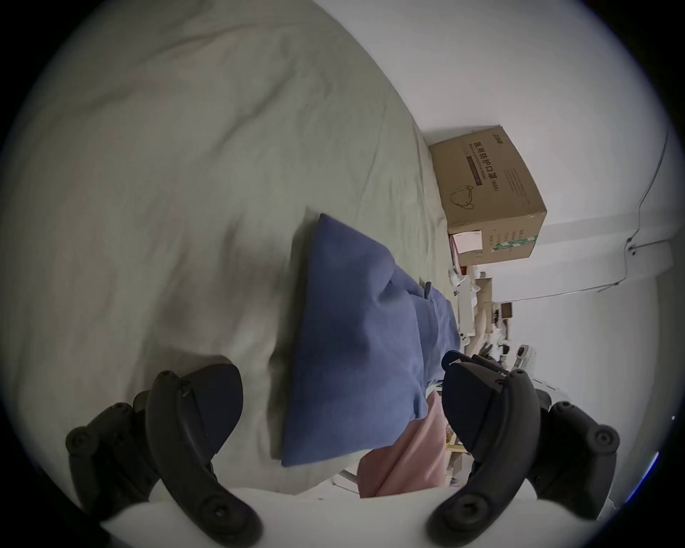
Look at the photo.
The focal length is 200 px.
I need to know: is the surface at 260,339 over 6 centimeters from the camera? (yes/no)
yes

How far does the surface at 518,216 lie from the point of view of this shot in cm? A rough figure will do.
63 centimeters

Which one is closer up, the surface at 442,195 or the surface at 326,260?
the surface at 326,260

